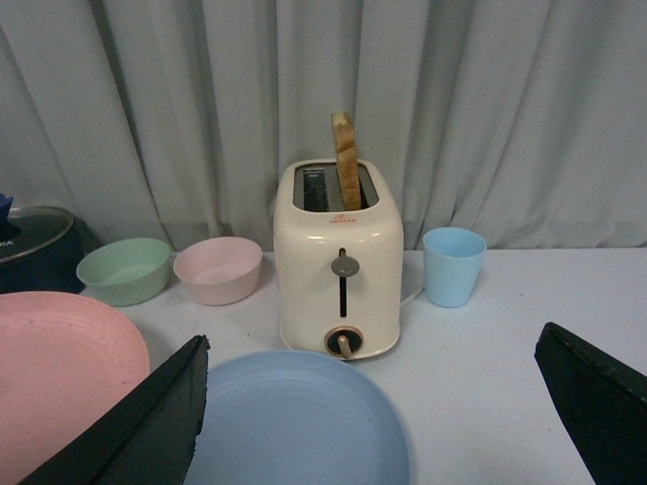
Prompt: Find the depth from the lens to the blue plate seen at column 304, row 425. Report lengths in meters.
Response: 0.365 m from the camera.

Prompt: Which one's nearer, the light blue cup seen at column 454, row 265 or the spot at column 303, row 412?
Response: The spot at column 303, row 412.

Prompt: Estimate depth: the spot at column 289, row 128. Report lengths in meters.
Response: About 0.503 m.

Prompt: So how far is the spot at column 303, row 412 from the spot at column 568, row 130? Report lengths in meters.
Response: Roughly 0.476 m in a straight line.

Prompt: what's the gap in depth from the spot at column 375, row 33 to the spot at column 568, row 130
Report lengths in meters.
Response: by 0.077 m

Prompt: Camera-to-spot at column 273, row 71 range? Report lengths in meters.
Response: Looks like 0.474 m.

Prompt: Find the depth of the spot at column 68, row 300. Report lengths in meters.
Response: I'd say 0.448 m.

